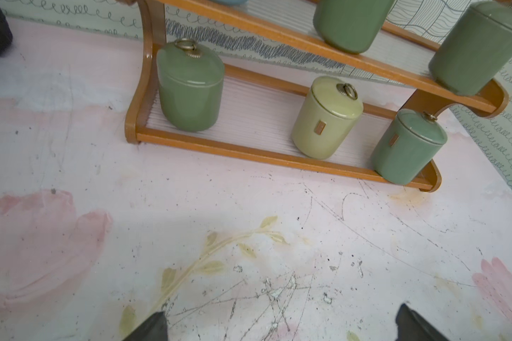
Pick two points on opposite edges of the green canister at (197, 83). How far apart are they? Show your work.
Real size: about 7.2 cm
Edge pixels: (159, 87), (222, 82)
Size in the image = sqrt((222 - 159)^2 + (87 - 82)^2) = 63 px
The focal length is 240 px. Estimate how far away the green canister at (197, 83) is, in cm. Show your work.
Distance = focal length * real size / size in the image = 240 * 7.2 / 63 = 27.4 cm
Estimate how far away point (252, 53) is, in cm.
50.8
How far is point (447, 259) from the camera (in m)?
0.381
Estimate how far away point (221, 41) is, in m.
0.471
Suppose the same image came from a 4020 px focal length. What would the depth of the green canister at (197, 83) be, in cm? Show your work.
Distance = focal length * real size / size in the image = 4020 * 7.2 / 63 = 459.4 cm
